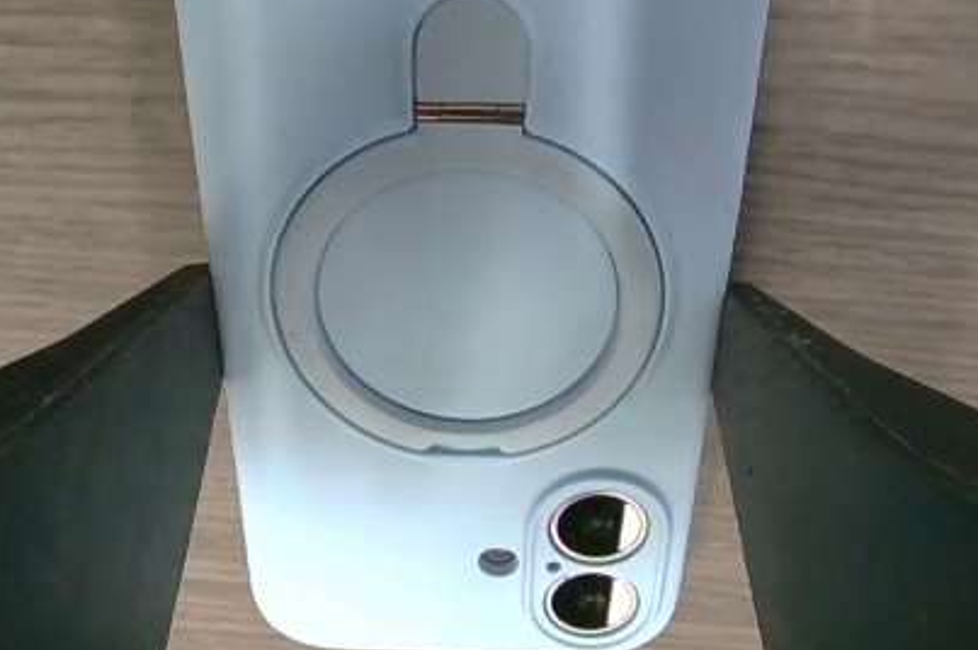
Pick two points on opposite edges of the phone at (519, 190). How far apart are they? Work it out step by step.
Real size ~ 7.4 cm
Edges: (200, 190), (738, 190)
Size in the image = 738 - 200 = 538 px
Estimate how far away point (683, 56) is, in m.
0.122
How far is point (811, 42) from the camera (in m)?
0.134
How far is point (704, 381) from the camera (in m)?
0.142
